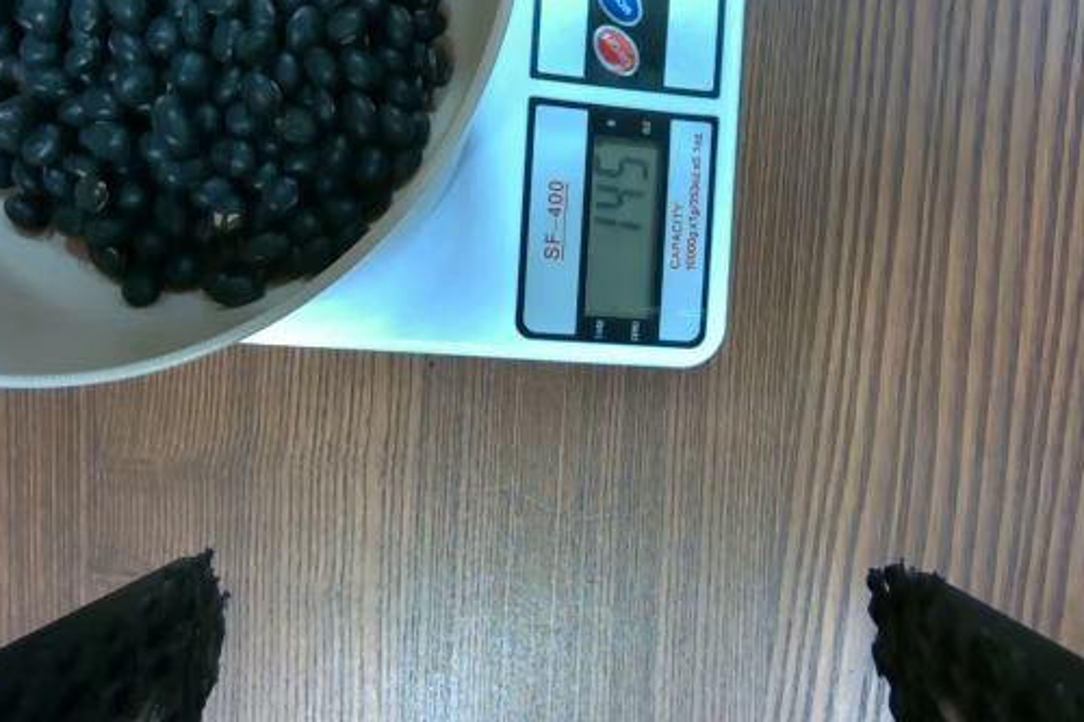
Operator: If you measured the display at (623, 233) with a tape, what would you get along its longest side in cm? Just the number.
Robot: 5.1
